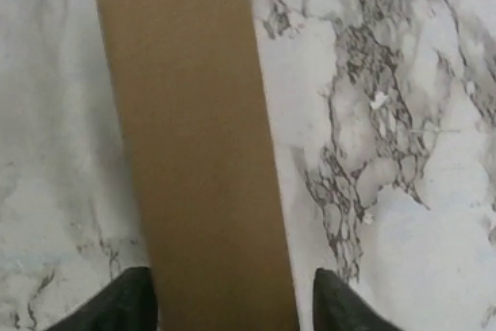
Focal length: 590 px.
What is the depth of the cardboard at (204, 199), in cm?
12.0
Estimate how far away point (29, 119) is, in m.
0.24
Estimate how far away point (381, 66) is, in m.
0.27
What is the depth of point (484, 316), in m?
0.30
